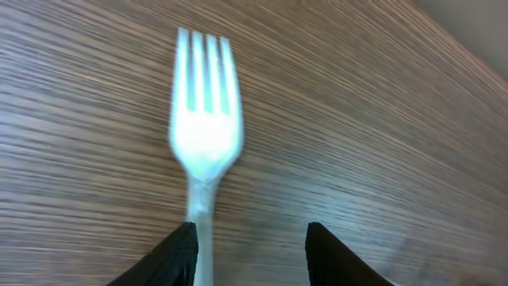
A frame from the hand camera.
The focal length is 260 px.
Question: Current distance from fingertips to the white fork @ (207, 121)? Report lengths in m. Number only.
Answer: 0.049

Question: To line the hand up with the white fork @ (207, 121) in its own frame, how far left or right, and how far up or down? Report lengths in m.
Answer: left by 0.019, up by 0.032

